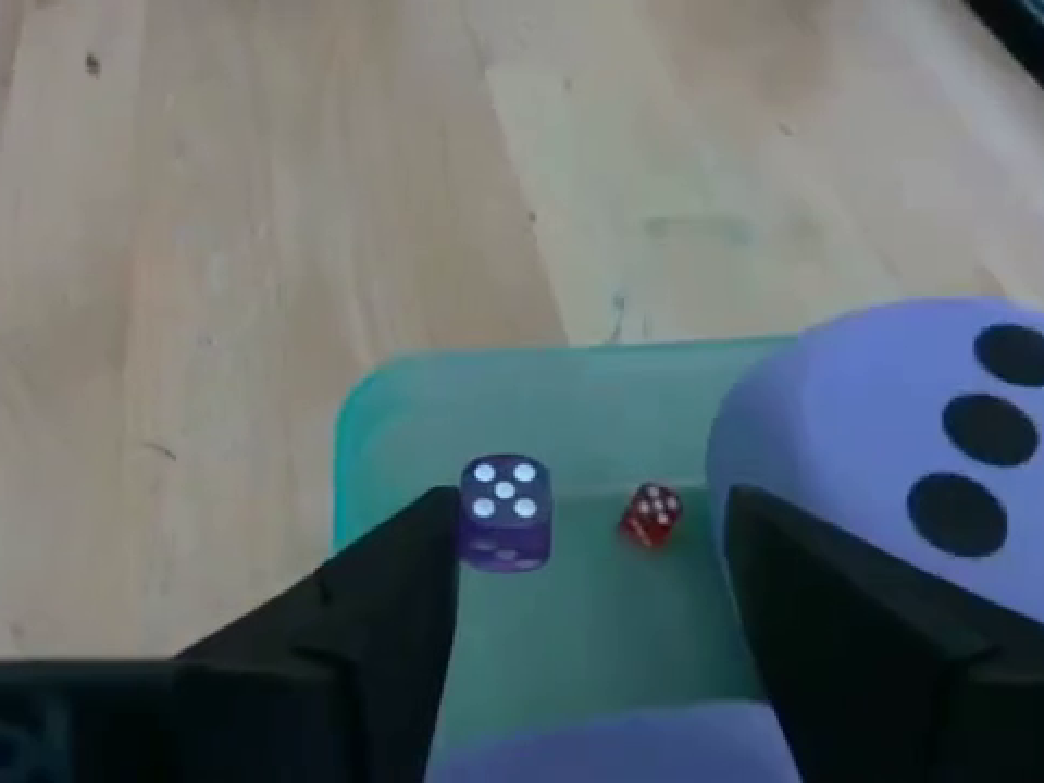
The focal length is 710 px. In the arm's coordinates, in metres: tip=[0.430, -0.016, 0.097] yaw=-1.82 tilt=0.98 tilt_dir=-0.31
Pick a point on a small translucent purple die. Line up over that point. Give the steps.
Small translucent purple die: at (505, 514)
Spot straight below the gripper: (532, 660)
Gap right in the image ≈ -0.013 m
Gap up in the image ≈ -0.004 m
Image right, in the arm's axes = (cos(yaw), sin(yaw)) = (cos(-1.82), sin(-1.82)) = (-0.247, -0.969)
Image up, in the arm's axes = (-sin(yaw), cos(yaw)) = (0.969, -0.247)
Move = gap right * image right + gap up * image up = -0.013 * (-0.247, -0.969) + (-0.004) * (0.969, -0.247) = (-0.001, 0.014) m
New position = tip + move = (0.430, -0.016) + (-0.001, 0.014) = (0.429, -0.002) m
Distance to move = sqrt((-0.001)^2 + 0.014^2) = 0.014 m
Lined up before the move (within 0.02 m)? 0.014 < 0.02, so yes
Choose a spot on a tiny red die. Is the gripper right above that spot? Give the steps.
Tiny red die: at (649, 516)
Spot straight below the gripper: (532, 660)
Gap right in the image ≈ 0.033 m
Gap up in the image ≈ 0.040 m
Image right, in the arm's axes = (cos(yaw), sin(yaw)) = (cos(-1.82), sin(-1.82)) = (-0.247, -0.969)
Image up, in the arm's axes = (-sin(yaw), cos(yaw)) = (0.969, -0.247)
Move = gap right * image right + gap up * image up = 0.033 * (-0.247, -0.969) + 0.040 * (0.969, -0.247) = (0.031, -0.042) m
New position = tip + move = (0.430, -0.016) + (0.031, -0.042) = (0.461, -0.058) m
Distance to move = sqrt(0.031^2 + (-0.042)^2) = 0.052 m
Lined up (within 0.02 m)? 0.052 >= 0.02, so no
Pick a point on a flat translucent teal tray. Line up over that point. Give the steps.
Flat translucent teal tray: at (412, 414)
Spot straight below the gripper: (532, 660)
Gap right in the image ≈ -0.037 m
Gap up in the image ≈ 0.069 m
Image right, in the arm's axes = (cos(yaw), sin(yaw)) = (cos(-1.82), sin(-1.82)) = (-0.247, -0.969)
Image up, in the arm's axes = (-sin(yaw), cos(yaw)) = (0.969, -0.247)
Move = gap right * image right + gap up * image up = -0.037 * (-0.247, -0.969) + 0.069 * (0.969, -0.247) = (0.076, 0.019) m
New position = tip + move = (0.430, -0.016) + (0.076, 0.019) = (0.506, 0.003) m
Distance to move = sqrt(0.076^2 + 0.019^2) = 0.078 m
Lined up before the move (within 0.02 m)? 0.078 >= 0.02, so no
